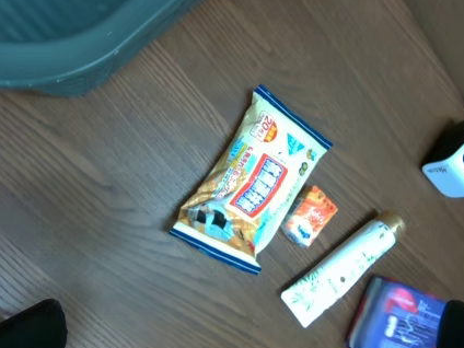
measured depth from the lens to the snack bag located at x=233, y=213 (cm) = 46
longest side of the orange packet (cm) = 8
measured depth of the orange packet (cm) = 50
